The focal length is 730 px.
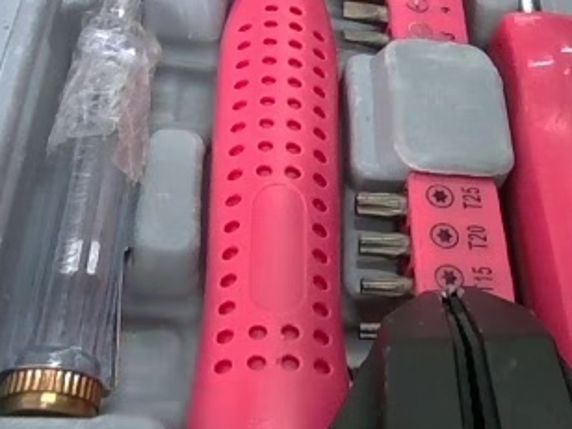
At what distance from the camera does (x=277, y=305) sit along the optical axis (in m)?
0.103

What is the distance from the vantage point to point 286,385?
0.096 m

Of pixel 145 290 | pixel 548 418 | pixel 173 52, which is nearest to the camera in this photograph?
pixel 548 418

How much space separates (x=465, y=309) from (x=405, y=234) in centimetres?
3.8

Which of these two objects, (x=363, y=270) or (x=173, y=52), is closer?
(x=363, y=270)

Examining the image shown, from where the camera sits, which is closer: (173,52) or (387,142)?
(387,142)

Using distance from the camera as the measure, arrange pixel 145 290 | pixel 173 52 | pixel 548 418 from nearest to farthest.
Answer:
1. pixel 548 418
2. pixel 145 290
3. pixel 173 52

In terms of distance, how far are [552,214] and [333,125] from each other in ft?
0.132

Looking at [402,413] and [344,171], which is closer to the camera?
[402,413]

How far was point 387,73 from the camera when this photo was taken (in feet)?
0.422

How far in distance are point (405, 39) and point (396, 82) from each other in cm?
1.1

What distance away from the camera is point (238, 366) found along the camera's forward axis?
9.8 cm

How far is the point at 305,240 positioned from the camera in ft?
0.361

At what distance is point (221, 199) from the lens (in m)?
0.115

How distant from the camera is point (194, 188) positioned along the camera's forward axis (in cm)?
12.1

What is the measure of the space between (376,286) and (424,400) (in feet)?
0.160

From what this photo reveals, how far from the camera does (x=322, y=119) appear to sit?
4.88 inches

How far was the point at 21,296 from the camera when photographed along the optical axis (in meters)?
0.110

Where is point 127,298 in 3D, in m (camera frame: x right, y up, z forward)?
(-0.024, -0.013, 0.115)

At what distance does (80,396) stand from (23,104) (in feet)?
0.159

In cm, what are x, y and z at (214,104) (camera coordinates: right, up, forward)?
(-1.3, 2.0, 13.9)

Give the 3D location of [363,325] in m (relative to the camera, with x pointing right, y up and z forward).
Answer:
(0.012, -0.018, 0.113)
